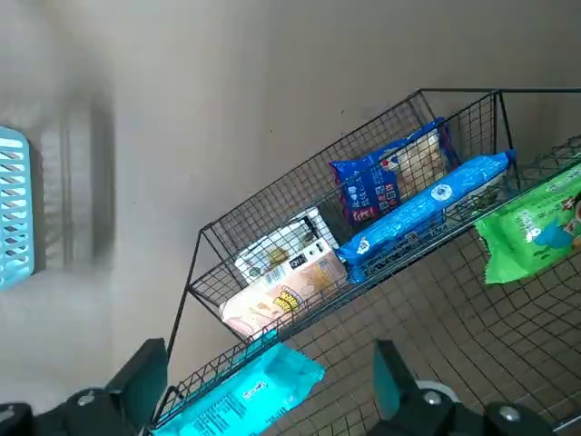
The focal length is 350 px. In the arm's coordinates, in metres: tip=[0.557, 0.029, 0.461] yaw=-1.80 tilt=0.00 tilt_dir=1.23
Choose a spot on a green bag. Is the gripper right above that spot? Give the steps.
Green bag: at (536, 226)
Where the gripper would land: (288, 224)
Offset right in the image ≈ 0.160 m
Offset up in the image ≈ 0.042 m
Image right, in the arm's axes = (cos(yaw), sin(yaw)) = (cos(-1.80), sin(-1.80)) = (-0.227, -0.974)
Image up, in the arm's axes = (-sin(yaw), cos(yaw)) = (0.974, -0.227)
Move = offset right · image right + offset up · image up = 0.160 · (-0.227, -0.974) + 0.042 · (0.974, -0.227) = (0.005, -0.165) m
Goal = tip + move = (0.557, 0.029) + (0.005, -0.165) = (0.562, -0.136) m
Length of the move = √(0.005² + (-0.165)²) = 0.165 m
Lined up (within 0.02 m)? 0.165 ≥ 0.02, so no
